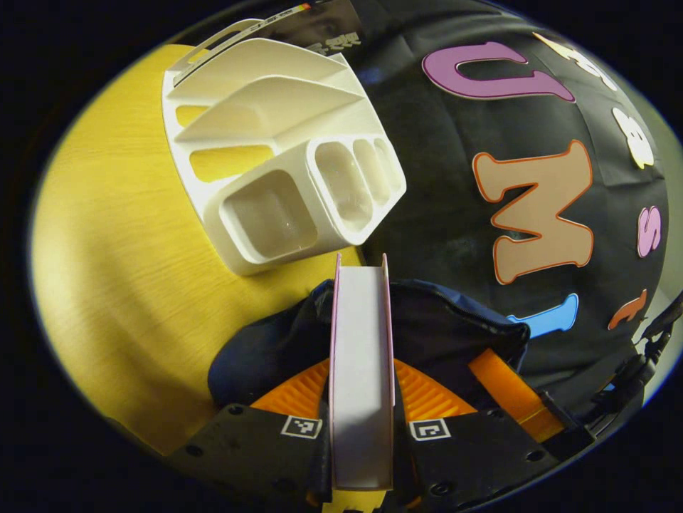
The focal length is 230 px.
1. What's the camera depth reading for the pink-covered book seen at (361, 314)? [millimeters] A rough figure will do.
That's 117mm.
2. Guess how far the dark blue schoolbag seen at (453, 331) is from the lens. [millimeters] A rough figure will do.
About 159mm from the camera.
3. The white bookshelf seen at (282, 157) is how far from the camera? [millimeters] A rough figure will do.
141mm.
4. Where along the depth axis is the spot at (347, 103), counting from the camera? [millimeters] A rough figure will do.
281mm from the camera.
